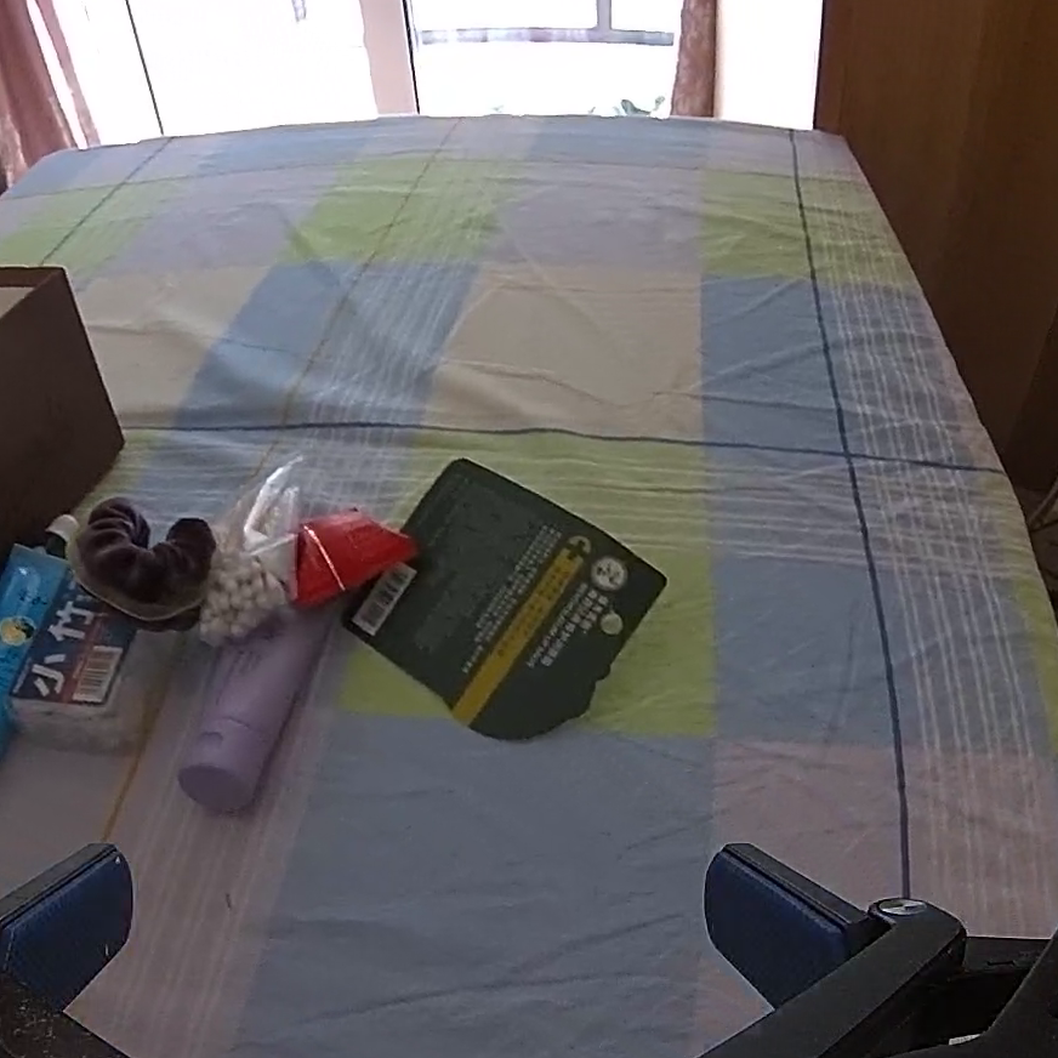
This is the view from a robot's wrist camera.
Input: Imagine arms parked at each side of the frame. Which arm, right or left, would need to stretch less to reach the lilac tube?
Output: left
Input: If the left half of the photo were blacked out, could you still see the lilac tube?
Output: no
